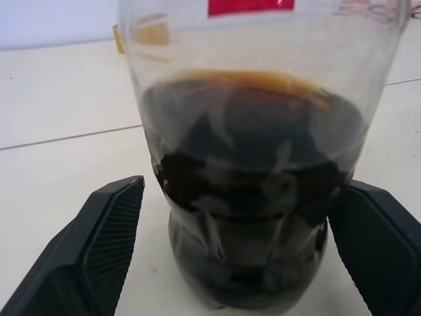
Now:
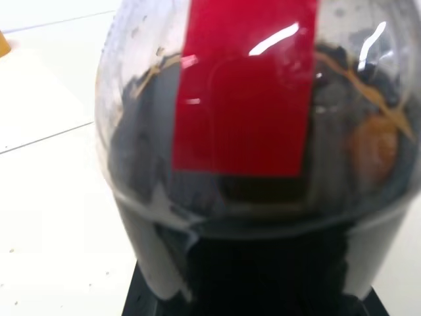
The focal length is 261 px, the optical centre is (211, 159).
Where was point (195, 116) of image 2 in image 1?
out of view
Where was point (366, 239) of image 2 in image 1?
out of view
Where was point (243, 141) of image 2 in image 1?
out of view
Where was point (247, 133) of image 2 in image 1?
out of view
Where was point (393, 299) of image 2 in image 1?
out of view
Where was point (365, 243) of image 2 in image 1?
out of view
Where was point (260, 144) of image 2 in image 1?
out of view
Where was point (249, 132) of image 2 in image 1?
out of view
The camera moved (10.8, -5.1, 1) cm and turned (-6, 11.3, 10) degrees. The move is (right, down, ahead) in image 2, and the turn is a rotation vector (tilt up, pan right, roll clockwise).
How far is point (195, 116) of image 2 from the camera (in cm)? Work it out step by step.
Match in image 1: out of view, so can't triangulate
Depth by eye ≈ 13.9 cm
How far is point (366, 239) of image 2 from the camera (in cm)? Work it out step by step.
Match in image 1: out of view, so can't triangulate
Depth by eye ≈ 11.4 cm
